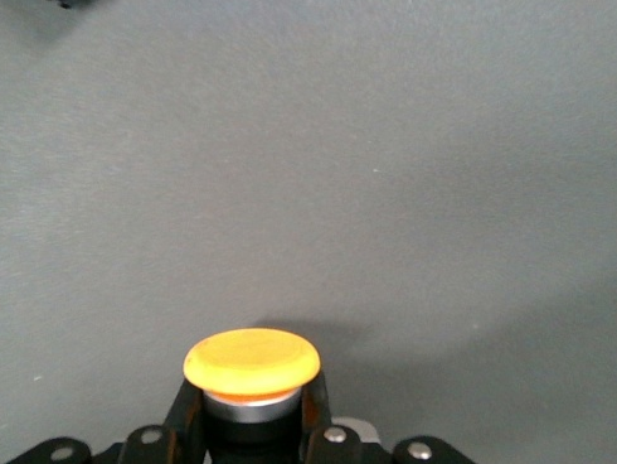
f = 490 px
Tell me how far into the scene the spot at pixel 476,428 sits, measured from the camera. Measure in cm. Depth: 17.2 centimeters.
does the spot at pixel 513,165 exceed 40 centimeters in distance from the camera No
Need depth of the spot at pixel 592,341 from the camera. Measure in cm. 16.8 centimeters.
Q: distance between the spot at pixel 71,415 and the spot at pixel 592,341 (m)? It's about 0.184 meters.
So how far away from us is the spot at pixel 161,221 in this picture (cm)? Looks like 16.3 centimeters.
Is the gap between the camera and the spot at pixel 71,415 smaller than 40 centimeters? Yes
